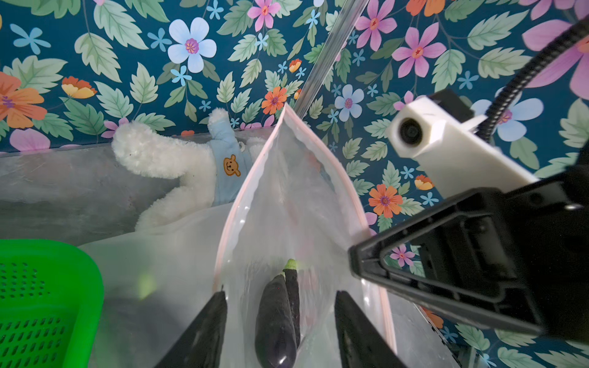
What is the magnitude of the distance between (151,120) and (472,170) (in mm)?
519

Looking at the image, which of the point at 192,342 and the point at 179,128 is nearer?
the point at 192,342

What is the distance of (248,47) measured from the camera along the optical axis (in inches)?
17.23

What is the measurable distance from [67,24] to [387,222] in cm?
70.4

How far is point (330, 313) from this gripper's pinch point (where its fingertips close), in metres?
0.100

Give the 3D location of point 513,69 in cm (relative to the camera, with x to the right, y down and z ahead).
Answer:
(38.4, -18.1, 34.5)

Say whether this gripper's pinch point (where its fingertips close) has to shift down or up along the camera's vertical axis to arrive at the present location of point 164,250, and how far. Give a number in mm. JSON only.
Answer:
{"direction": "down", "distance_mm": 33}

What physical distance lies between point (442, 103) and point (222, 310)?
178 mm

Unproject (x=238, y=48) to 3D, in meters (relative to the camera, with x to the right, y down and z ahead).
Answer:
(-0.095, -0.266, 0.428)

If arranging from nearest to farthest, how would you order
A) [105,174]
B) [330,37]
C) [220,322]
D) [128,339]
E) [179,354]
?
[179,354] → [220,322] → [128,339] → [105,174] → [330,37]

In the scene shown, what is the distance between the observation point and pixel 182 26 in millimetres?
349

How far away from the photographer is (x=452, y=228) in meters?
0.112

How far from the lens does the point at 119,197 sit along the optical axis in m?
0.349

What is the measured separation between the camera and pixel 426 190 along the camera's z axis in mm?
472

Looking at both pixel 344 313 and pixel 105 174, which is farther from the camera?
pixel 105 174

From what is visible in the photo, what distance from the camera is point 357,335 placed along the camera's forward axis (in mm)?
68

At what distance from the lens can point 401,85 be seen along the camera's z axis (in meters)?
0.465

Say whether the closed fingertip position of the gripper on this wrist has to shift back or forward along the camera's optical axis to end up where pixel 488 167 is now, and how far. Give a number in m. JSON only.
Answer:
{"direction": "forward", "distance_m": 0.023}

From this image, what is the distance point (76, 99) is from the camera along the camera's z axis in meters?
0.341

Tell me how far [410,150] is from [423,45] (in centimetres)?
41.3

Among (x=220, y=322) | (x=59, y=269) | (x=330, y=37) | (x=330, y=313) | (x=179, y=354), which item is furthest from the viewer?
(x=330, y=37)

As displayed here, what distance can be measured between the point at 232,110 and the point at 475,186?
0.519 metres

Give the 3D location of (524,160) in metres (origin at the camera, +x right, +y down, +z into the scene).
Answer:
(0.420, -0.040, 0.359)

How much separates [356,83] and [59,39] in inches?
22.21

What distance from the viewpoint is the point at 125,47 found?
1.068ft

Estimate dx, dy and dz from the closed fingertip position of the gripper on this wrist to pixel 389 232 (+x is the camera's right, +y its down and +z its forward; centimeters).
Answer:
(5.6, -2.7, 1.5)

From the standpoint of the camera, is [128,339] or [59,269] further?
[128,339]
